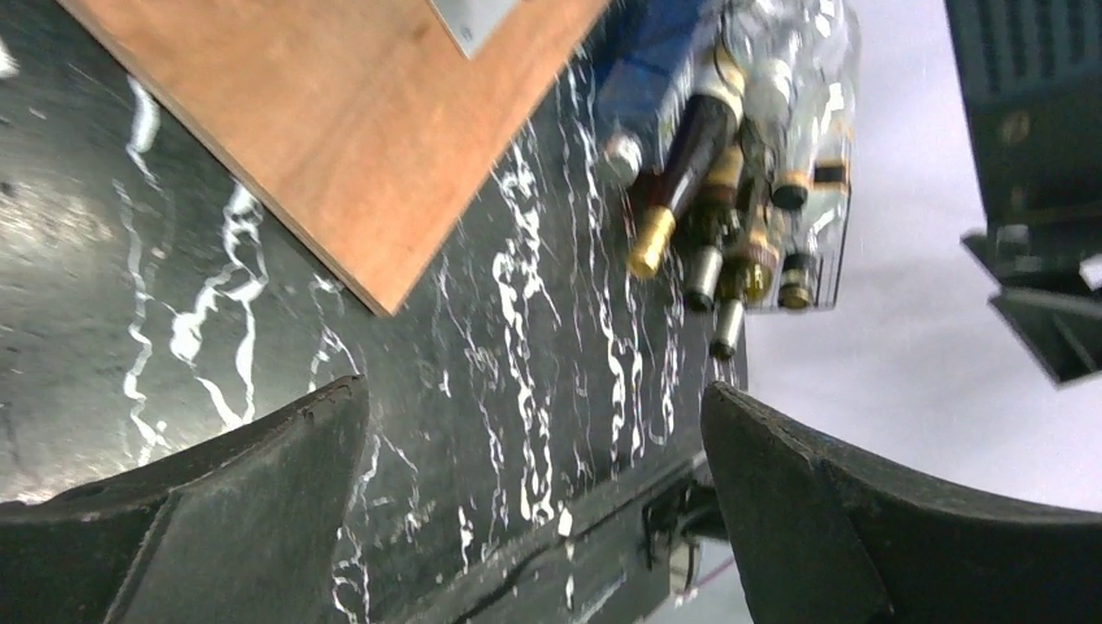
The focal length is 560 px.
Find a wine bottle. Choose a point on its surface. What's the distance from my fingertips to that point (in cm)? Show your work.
Where the fingertips would meet: at (531, 384), depth ≈ 14.9 cm
Wine bottle: at (710, 122), depth ≈ 55.0 cm
Ahead = object depth − fingertip depth = 55.0 − 14.9 = 40.1 cm
Right of the fingertips ≈ 16.9 cm
Down from the fingertips ≈ -20.9 cm
Total distance = √(ahead² + right² + down²) = √(40.1² + 16.9² + (-20.9)²) = 48.3 cm
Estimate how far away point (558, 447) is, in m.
0.471
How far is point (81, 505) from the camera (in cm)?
6.2
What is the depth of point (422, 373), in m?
0.358
